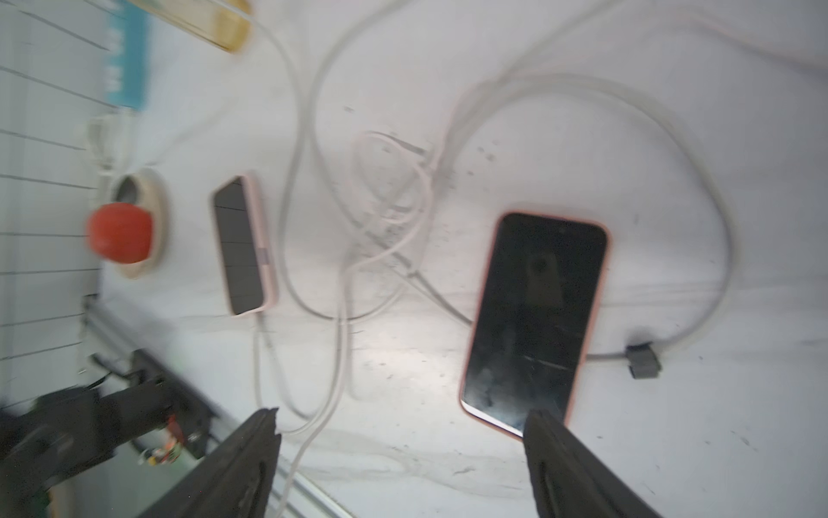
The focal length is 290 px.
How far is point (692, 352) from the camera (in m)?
0.18
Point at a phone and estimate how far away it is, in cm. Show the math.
Pixel: (541, 288)
Edges: (509, 433), (558, 217)
Apparent size = √((558 - 509)² + (433 - 217)²) = 221 px
True size ≈ 15.1 cm
Depth = focal length · true size / apparent size = 290 · 15.1 / 221 = 19.8 cm
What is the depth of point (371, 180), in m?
0.28
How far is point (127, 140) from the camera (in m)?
0.47
